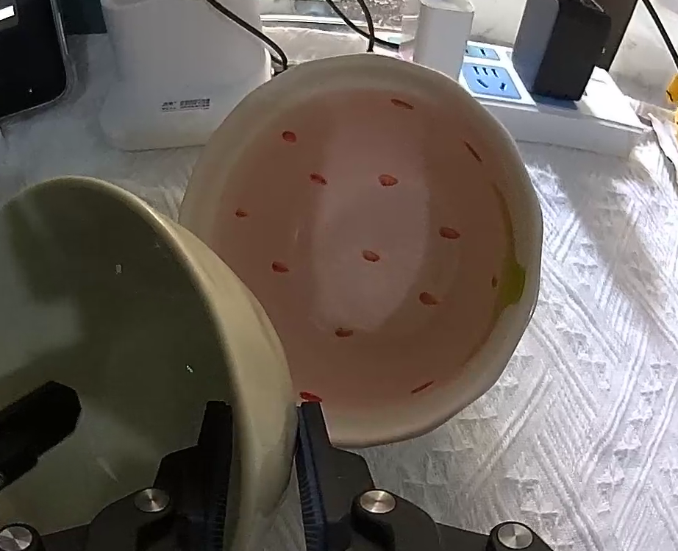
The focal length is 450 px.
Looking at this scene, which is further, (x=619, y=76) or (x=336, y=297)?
(x=619, y=76)

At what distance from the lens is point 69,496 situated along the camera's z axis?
0.120 meters

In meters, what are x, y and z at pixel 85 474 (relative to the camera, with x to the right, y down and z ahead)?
(-0.085, 0.069, 0.127)

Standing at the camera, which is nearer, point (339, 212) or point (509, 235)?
point (509, 235)

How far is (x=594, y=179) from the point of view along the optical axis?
244mm

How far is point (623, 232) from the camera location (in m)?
0.226

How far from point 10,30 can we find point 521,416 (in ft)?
1.118

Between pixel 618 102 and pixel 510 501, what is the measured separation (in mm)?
260

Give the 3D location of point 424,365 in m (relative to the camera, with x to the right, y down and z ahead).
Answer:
(0.027, 0.028, 0.138)

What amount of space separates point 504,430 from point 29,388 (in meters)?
0.177

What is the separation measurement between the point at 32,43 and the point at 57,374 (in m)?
0.211

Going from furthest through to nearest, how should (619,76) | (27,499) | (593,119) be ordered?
1. (619,76)
2. (593,119)
3. (27,499)

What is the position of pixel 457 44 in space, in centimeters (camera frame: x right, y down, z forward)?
(6.4, -11.5, 20.2)

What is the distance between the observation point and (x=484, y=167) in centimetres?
13.4

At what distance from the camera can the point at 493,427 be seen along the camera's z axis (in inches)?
6.59

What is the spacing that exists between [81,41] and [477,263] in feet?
1.040

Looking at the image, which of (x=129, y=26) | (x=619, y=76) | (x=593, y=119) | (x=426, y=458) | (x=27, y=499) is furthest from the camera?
(x=619, y=76)

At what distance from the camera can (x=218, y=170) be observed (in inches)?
5.77

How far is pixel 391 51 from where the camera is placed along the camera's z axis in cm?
24.9

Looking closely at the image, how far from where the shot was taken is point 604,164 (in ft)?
0.829

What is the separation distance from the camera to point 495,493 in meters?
0.154

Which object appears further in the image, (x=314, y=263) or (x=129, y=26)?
(x=129, y=26)

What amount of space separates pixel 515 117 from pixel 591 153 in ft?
0.217
